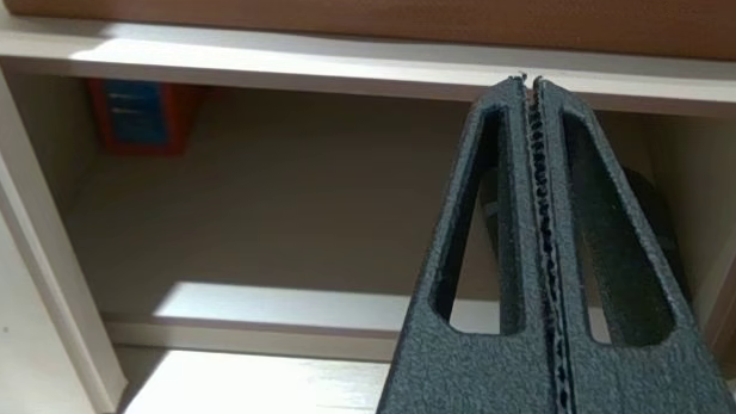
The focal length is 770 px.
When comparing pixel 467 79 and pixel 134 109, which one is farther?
pixel 134 109

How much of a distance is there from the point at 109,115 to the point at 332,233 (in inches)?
13.16

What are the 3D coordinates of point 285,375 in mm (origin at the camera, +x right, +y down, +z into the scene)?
(-93, 195, 945)

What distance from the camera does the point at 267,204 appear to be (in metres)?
1.04

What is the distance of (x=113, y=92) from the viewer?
1019 mm

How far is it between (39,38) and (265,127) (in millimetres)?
463

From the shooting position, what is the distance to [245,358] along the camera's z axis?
3.155 ft

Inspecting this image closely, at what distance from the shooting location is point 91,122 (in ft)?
3.50

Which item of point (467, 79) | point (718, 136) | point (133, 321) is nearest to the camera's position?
point (467, 79)

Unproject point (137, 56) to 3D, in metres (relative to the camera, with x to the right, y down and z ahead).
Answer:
(-0.193, -0.129, 0.673)

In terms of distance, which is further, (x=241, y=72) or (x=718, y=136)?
(x=718, y=136)

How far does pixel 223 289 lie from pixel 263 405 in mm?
143

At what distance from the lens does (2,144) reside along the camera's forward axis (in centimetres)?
64.0

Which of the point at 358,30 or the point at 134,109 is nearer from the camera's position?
the point at 358,30

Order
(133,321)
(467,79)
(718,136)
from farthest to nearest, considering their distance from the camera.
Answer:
(133,321) > (718,136) > (467,79)

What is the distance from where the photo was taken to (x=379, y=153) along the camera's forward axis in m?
1.09

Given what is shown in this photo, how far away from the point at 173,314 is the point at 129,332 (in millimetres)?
59

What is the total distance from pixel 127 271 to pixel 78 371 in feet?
0.55

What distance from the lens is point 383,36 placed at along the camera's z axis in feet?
2.21

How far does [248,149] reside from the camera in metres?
1.10

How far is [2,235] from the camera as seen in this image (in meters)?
0.69

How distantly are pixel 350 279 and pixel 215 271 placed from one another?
163mm

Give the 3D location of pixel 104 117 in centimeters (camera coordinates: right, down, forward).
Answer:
(-34.3, -12.1, 105.4)
